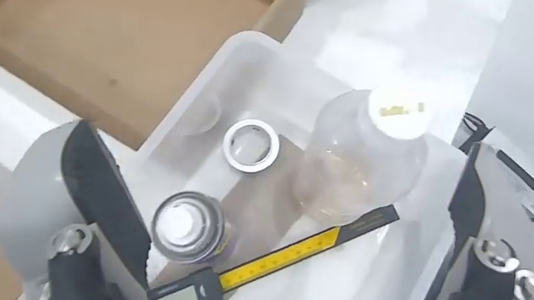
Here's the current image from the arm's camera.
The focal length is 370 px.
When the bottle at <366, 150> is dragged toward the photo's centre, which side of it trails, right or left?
Right

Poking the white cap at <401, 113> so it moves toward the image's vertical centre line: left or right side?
Right

